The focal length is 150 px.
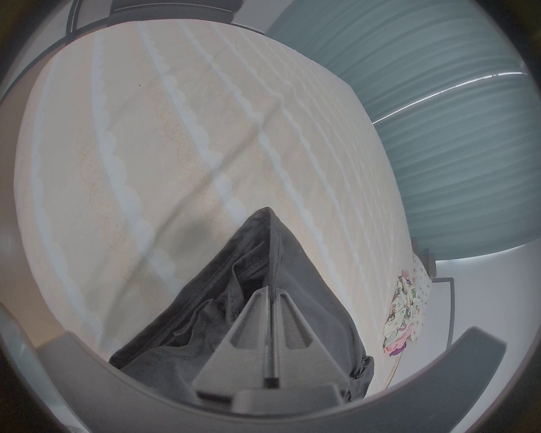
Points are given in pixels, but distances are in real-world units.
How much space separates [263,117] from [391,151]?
5.071 ft

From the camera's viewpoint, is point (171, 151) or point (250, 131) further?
point (250, 131)

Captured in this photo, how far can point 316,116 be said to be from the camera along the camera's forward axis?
270 mm

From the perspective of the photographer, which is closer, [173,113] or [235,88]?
[173,113]

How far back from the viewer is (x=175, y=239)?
0.325 feet

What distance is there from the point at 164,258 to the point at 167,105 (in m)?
0.143

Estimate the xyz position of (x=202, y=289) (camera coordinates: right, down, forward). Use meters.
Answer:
(-0.054, 0.058, 0.103)

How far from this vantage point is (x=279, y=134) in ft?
0.612

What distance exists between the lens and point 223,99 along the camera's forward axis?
141mm

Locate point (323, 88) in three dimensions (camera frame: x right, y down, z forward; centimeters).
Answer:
(17.3, -41.8, 36.5)

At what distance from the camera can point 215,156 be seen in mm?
127

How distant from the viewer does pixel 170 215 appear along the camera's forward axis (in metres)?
0.099

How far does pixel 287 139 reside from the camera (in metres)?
0.194

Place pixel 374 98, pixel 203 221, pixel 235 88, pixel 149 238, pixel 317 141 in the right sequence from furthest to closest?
pixel 374 98, pixel 317 141, pixel 235 88, pixel 203 221, pixel 149 238

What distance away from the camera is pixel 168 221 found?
0.097 metres

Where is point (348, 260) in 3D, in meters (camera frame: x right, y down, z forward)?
(0.142, 0.080, 0.239)

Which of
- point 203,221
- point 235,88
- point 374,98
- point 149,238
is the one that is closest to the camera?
point 149,238

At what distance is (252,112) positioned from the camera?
6.44 inches

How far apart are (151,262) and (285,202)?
144 millimetres

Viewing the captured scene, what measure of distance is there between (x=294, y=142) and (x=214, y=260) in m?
0.191

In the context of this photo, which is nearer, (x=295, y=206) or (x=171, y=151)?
(x=171, y=151)

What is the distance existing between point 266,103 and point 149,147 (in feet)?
0.560

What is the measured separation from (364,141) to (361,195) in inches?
12.55
